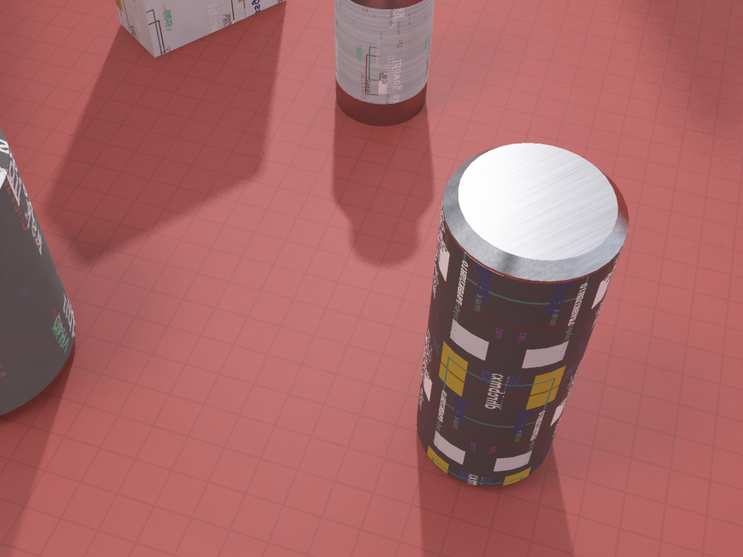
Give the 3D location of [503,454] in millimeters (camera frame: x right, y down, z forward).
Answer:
(47, 62, 329)

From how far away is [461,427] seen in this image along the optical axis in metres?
0.32

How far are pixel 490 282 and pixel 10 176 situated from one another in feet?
0.55

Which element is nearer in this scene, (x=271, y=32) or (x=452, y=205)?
(x=452, y=205)

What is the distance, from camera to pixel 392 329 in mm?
398

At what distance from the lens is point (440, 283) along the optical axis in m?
0.28

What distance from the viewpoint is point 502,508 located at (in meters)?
0.35

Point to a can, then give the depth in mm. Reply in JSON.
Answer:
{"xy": [513, 306], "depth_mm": 261}

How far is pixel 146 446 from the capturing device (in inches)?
14.23

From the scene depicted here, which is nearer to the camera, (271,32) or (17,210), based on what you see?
(17,210)

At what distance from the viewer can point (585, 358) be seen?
39.1cm

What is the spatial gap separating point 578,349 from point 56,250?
24.7 cm

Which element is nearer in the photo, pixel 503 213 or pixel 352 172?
pixel 503 213

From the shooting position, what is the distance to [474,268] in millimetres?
258

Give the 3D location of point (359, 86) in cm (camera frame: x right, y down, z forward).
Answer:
(-0.6, -9.4, 45.9)

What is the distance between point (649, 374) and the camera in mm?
387

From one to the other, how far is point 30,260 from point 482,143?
0.761ft

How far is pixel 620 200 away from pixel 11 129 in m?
0.33
